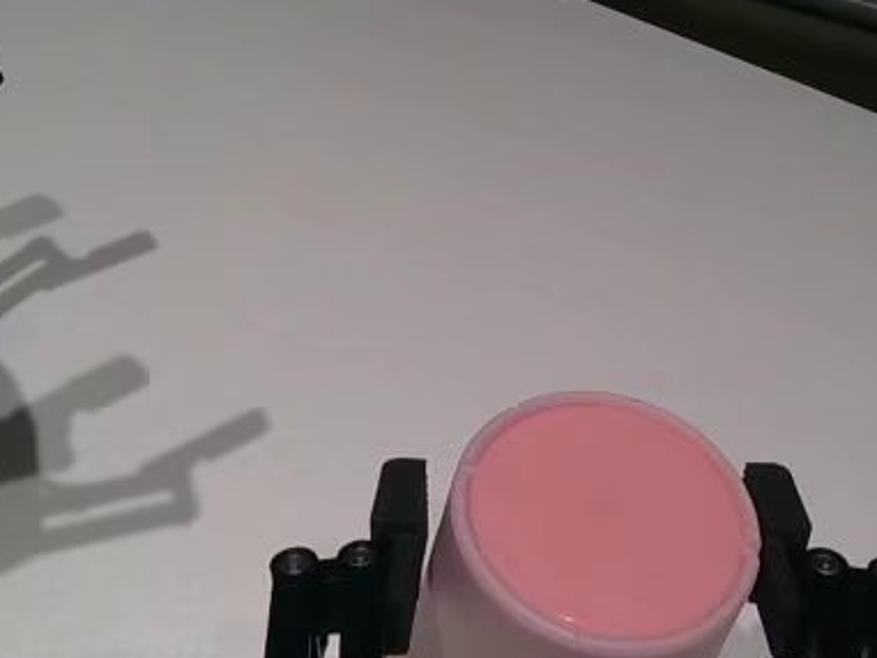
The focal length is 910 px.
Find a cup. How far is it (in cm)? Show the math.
Pixel: (601, 518)
Edges: (437, 545), (756, 525)
Size in the image = sqrt((756 - 437)^2 + (545 - 525)^2) = 320 px
Actual size: about 5.5 cm
Depth = focal length * actual size / size in the image = 910 * 5.5 / 320 = 15.6 cm
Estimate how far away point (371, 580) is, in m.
0.14
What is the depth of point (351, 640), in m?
0.14
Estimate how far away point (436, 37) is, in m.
0.36
